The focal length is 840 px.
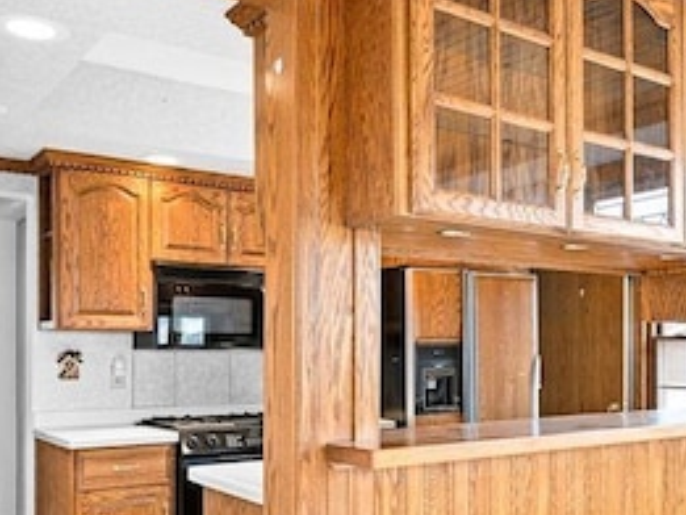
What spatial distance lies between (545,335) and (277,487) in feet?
14.2

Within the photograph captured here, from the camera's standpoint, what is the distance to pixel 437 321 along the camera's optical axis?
526 centimetres

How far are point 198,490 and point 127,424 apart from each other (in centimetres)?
69

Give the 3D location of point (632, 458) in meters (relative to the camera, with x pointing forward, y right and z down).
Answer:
(2.50, 0.91, 0.63)

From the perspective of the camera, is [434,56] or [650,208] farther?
[650,208]

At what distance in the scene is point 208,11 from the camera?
2.72 metres

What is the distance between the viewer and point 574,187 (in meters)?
2.09

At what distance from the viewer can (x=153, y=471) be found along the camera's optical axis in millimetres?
3976

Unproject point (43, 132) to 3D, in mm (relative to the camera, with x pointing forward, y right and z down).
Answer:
(4027, -1339, -541)

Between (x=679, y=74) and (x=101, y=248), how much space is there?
295 cm

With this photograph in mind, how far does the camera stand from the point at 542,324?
19.7ft

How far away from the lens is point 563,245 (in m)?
2.44

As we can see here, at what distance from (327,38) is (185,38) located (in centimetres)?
110

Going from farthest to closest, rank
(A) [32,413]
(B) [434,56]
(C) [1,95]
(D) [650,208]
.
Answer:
(A) [32,413], (C) [1,95], (D) [650,208], (B) [434,56]

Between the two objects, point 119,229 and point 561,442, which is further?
point 119,229

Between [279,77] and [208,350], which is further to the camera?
[208,350]

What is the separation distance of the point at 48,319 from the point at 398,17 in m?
3.00

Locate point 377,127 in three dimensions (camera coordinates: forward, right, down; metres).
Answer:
(1.89, 0.08, -0.28)

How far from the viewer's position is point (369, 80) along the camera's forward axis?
194 centimetres

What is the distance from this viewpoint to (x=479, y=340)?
537 cm

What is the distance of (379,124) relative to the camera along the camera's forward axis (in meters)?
1.89

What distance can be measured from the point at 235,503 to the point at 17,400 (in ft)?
9.07

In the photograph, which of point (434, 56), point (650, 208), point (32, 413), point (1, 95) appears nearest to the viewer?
point (434, 56)
